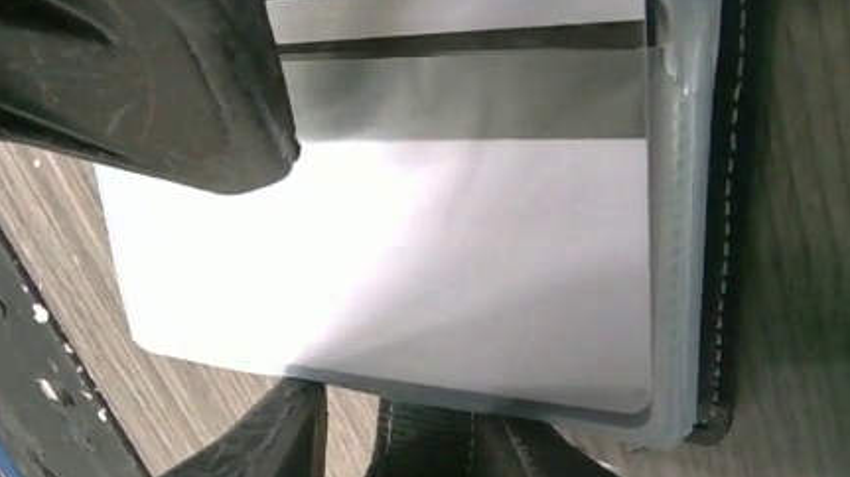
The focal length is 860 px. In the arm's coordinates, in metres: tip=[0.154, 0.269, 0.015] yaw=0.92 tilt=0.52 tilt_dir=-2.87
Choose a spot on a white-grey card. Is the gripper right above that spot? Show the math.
White-grey card: pixel (426, 272)
Where the gripper would land: (396, 391)
Error right in the image ≈ 0.012 m
Error up in the image ≈ 0.035 m
Image right, in the arm's axes = (cos(yaw), sin(yaw)) = (cos(0.92), sin(0.92)) = (0.606, 0.796)
Image up, in the arm's axes = (-sin(yaw), cos(yaw)) = (-0.796, 0.606)
Move = error right × image right + error up × image up = 0.012 × (0.606, 0.796) + 0.035 × (-0.796, 0.606) = (-0.021, 0.031) m
New position = tip + move = (0.154, 0.269) + (-0.021, 0.031) = (0.133, 0.300) m
Length of the move = √((-0.021)² + 0.031²) = 0.037 m
Lined up (within 0.02 m)? 0.037 ≥ 0.02, so no
